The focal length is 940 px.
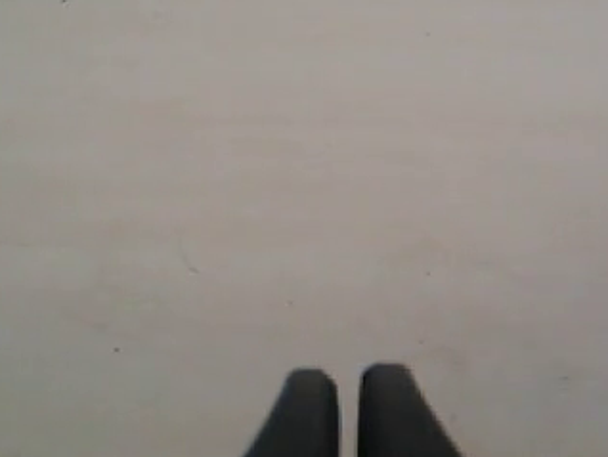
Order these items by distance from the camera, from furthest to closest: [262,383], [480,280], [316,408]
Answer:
[480,280], [262,383], [316,408]

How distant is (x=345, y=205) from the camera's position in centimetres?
41.3

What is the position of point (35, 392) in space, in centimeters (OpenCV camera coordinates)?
(-9.5, 5.8, 34.3)

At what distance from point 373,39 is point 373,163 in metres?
0.12

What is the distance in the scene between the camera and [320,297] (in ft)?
1.21

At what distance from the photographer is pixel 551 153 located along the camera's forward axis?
1.417 feet

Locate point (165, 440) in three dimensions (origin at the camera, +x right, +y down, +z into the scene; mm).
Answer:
(-46, 71, 323)

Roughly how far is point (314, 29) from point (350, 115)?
94mm

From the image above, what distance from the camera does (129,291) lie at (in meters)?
0.38

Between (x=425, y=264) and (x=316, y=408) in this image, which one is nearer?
(x=316, y=408)

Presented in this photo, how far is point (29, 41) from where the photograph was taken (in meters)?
0.55

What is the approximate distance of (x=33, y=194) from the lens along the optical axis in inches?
17.08

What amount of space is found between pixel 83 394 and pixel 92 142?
6.31 inches

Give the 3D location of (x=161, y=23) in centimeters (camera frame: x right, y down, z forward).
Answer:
(-8.4, -12.1, 55.6)

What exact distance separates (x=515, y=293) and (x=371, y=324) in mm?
58

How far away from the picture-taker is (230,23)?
55.1 centimetres

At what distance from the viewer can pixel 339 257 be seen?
1.269 feet

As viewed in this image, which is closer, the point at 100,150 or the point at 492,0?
the point at 100,150

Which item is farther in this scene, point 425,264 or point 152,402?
point 425,264

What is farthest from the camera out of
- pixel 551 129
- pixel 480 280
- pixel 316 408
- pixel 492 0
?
pixel 492 0

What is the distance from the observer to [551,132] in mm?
444

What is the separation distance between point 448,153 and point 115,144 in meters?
0.16

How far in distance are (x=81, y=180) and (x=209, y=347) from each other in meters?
0.13
